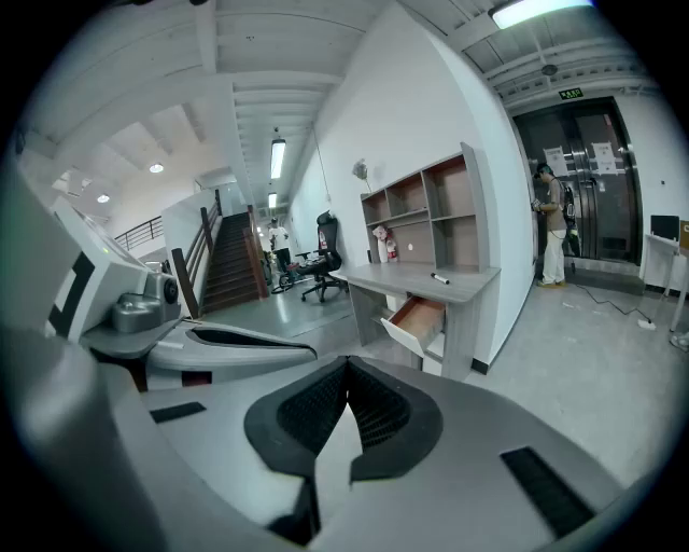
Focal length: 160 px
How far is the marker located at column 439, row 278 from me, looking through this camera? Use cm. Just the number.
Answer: 67
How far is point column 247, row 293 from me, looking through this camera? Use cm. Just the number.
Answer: 282
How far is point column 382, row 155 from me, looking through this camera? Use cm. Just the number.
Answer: 110
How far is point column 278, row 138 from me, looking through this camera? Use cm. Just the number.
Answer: 202
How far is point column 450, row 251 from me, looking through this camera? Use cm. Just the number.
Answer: 88
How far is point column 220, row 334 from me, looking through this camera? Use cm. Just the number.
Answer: 11
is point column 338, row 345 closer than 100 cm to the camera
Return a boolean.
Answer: False
